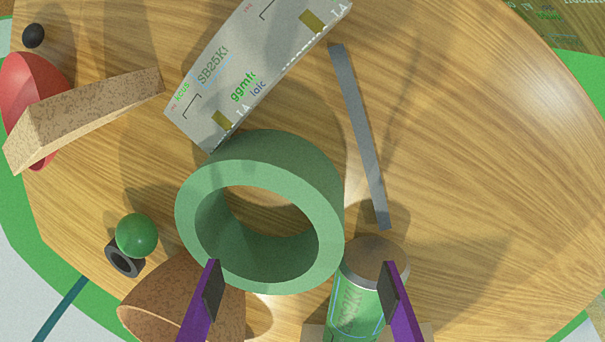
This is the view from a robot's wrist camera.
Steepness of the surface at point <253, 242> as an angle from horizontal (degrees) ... 90
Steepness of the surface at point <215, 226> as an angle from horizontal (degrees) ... 90
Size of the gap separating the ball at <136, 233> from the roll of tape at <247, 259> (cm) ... 6.2
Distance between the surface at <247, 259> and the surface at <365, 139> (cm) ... 11.6
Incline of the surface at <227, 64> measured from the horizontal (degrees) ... 0
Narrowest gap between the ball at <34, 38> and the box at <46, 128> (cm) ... 11.5
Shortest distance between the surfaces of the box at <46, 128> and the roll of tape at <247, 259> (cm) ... 5.6
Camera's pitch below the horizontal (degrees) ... 62
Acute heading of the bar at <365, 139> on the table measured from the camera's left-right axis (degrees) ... 70
